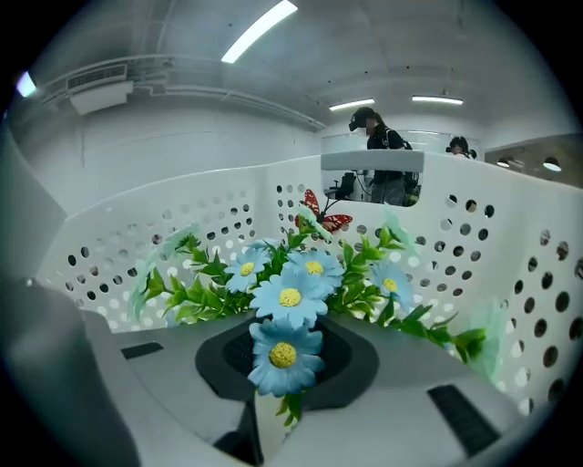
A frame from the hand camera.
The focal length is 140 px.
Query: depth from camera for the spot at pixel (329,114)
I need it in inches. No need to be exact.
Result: 155 in
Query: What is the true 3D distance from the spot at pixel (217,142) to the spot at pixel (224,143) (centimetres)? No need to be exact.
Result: 16 cm
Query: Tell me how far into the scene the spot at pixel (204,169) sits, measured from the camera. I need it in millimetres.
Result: 2243 mm
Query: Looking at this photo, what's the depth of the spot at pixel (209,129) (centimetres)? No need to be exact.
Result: 204 cm
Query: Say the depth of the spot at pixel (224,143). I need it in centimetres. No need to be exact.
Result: 236 cm
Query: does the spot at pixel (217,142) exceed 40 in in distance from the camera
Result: yep
